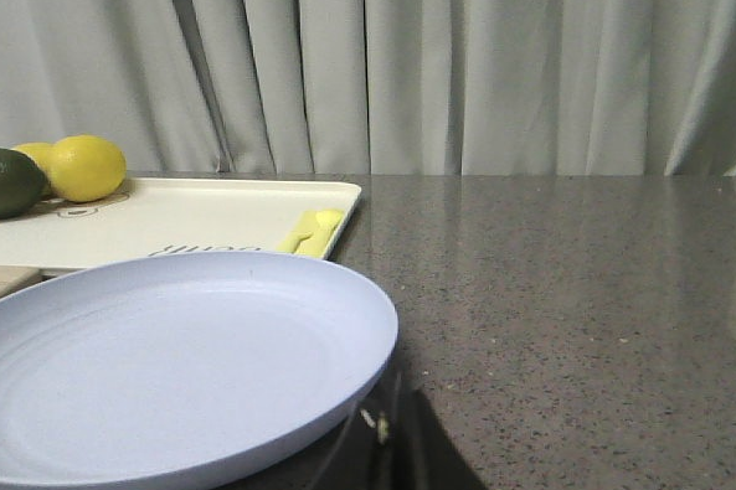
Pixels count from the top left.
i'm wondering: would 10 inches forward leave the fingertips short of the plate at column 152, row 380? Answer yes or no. no
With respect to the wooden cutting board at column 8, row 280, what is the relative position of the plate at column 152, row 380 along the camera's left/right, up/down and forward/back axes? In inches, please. 5.3 inches right, 2.0 inches down, 4.0 inches back
